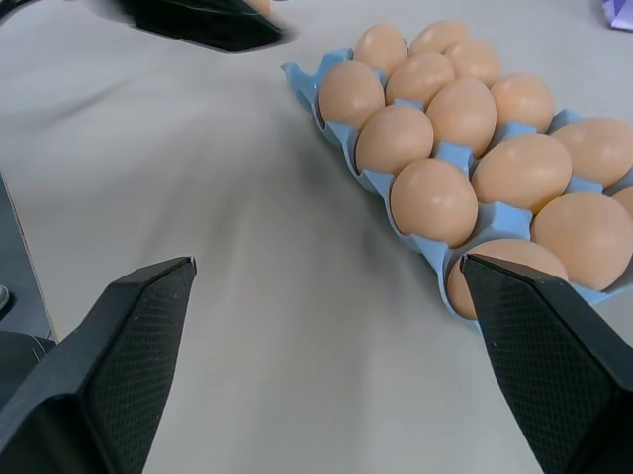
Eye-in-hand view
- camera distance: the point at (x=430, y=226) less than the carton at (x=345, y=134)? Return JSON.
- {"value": true}
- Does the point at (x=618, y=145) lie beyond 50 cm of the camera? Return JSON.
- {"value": false}
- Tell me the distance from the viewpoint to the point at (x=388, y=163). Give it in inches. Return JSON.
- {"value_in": 8.4}
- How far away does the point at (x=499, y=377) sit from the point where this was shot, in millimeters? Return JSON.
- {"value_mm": 86}
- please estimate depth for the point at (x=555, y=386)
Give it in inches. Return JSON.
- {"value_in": 2.6}
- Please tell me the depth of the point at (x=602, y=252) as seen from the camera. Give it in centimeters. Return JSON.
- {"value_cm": 18.0}
